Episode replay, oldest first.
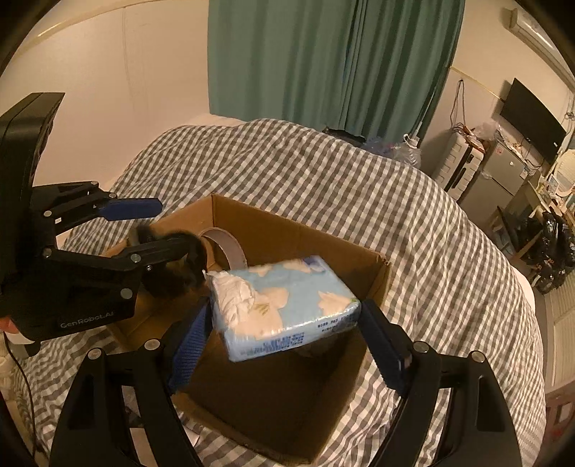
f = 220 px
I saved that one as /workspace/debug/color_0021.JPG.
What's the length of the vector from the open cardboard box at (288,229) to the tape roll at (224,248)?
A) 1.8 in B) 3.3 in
B
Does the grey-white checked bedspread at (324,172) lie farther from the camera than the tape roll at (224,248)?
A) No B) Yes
B
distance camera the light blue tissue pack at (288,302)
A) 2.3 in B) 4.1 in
B
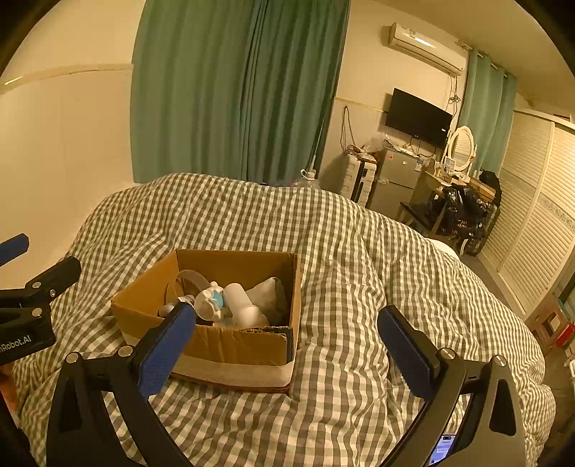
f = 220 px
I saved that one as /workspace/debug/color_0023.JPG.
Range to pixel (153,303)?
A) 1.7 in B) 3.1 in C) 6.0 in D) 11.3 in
D
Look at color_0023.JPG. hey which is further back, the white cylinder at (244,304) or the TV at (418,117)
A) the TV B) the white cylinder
A
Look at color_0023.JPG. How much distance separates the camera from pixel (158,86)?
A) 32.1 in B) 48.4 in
A
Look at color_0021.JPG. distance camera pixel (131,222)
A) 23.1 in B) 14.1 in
B
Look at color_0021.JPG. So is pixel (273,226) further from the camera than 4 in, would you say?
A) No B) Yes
B
